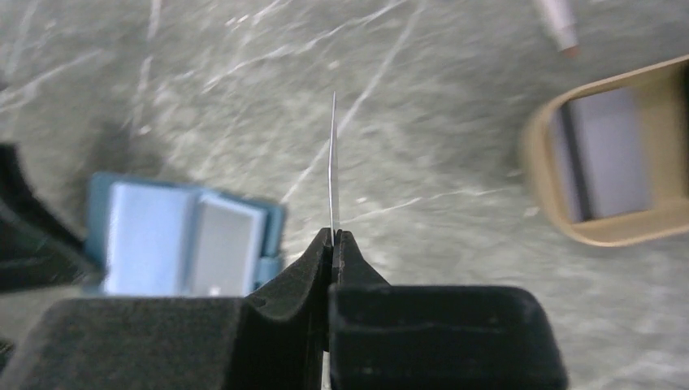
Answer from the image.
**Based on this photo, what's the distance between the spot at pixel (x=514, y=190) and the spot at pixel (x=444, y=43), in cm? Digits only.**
12.2

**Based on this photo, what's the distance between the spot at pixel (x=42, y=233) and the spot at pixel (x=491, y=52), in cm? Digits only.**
35.5

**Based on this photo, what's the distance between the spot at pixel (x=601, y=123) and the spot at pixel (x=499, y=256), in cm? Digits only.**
11.9

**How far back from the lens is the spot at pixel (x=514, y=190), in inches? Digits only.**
10.4

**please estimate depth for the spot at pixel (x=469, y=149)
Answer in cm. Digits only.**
26.7

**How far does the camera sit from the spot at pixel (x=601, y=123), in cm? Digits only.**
24.6

